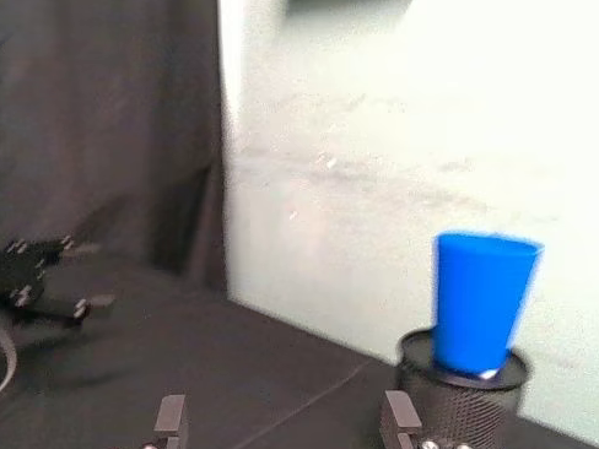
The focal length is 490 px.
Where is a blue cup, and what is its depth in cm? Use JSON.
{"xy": [484, 269], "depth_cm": 28.6}
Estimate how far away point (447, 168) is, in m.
0.714
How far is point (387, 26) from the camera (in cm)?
75.0
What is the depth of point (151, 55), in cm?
89.9
